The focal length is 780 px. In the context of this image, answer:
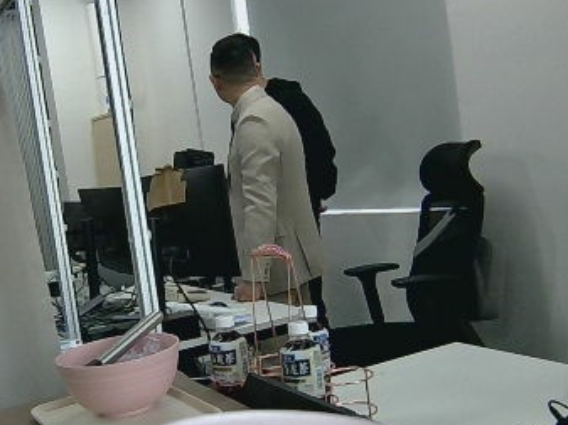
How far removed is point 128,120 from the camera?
1404 millimetres

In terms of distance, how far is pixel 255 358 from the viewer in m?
1.309

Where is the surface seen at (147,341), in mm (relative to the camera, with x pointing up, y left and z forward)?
(-217, 230, 1290)

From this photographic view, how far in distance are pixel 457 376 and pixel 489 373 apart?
5.8 cm

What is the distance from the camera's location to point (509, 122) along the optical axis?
3065 millimetres

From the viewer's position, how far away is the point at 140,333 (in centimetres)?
127.6

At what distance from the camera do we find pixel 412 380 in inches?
60.20

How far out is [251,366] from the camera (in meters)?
1.284

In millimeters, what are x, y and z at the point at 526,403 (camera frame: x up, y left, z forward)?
(-320, -402, 1335)

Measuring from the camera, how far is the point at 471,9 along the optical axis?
10.416 ft

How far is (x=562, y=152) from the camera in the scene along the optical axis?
2.869 m

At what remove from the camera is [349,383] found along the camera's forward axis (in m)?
1.250

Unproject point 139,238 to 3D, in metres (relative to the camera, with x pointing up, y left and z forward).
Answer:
(-0.047, 0.264, 1.400)
